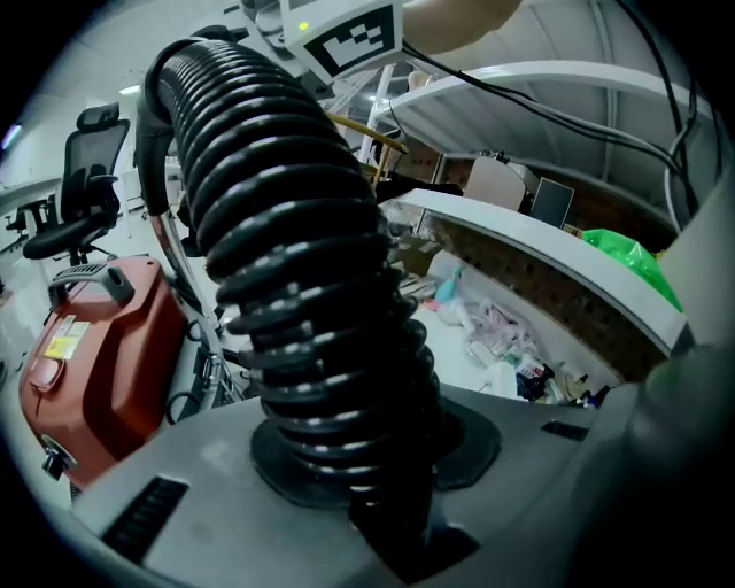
[INFO] pixel (461, 204) distance from viewpoint: 0.370 m
[INFO] camera range to pixel (424, 284): 0.735 m
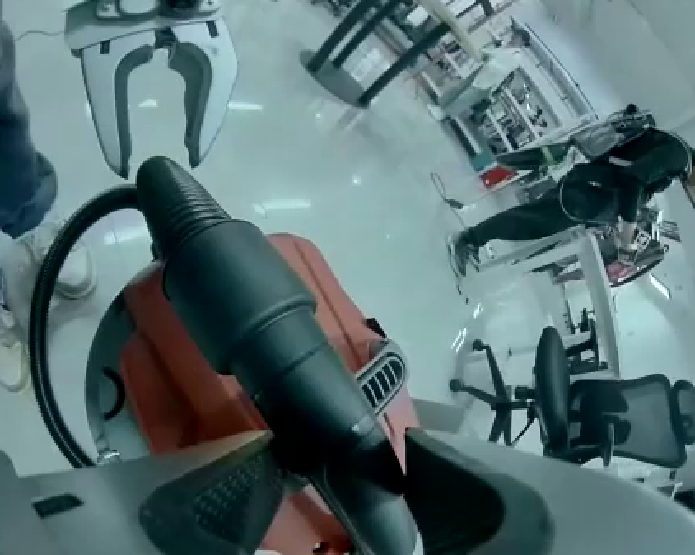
[INFO] pixel (435, 410) distance from viewpoint: 0.312 m
[INFO] camera range to pixel (417, 333): 0.983 m
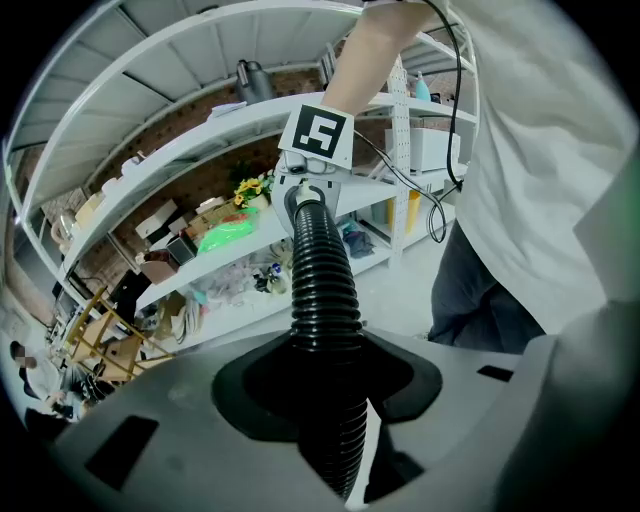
[INFO] pixel (262, 216) distance from viewpoint: 0.695 m
[INFO] camera range to pixel (397, 268): 1.074 m
